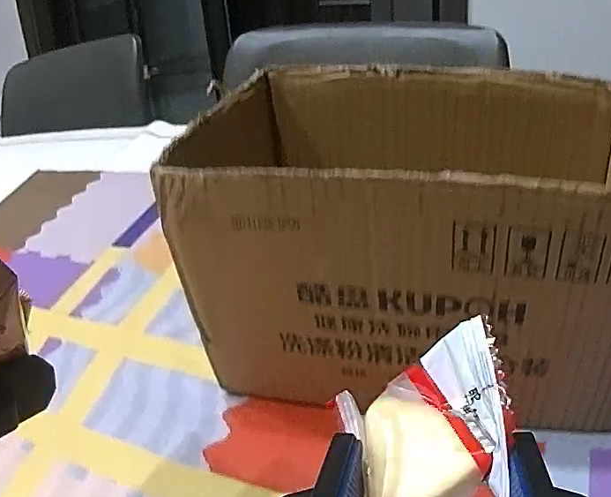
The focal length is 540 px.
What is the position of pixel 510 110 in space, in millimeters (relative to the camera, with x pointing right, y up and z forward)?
(122, 87, 311)

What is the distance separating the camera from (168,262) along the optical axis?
0.46m

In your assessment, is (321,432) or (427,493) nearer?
(427,493)

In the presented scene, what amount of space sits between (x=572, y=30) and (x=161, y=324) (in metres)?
1.17

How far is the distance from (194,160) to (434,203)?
13.5 cm

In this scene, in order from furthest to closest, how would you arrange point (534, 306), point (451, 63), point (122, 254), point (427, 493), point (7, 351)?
point (451, 63)
point (122, 254)
point (534, 306)
point (7, 351)
point (427, 493)

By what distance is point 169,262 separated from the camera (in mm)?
462

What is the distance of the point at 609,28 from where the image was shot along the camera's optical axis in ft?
3.51

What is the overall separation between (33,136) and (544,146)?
0.87 m

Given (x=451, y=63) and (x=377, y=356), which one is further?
(x=451, y=63)

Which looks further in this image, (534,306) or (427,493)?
(534,306)

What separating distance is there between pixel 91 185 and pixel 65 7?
5.121 ft

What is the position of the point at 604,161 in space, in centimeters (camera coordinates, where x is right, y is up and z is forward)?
(18.6, 5.9, 30.5)

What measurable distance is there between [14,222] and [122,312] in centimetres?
29.4

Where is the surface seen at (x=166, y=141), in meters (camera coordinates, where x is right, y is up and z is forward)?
(-0.191, 0.143, 0.708)

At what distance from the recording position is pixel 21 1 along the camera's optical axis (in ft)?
5.54

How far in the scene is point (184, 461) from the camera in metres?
0.29

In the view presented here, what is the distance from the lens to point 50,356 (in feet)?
1.28

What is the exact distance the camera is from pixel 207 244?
25.4 cm

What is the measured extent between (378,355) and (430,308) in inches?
1.71

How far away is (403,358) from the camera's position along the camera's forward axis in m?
0.26

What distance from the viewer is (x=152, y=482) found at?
285 millimetres

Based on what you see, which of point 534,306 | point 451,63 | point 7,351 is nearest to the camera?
point 7,351
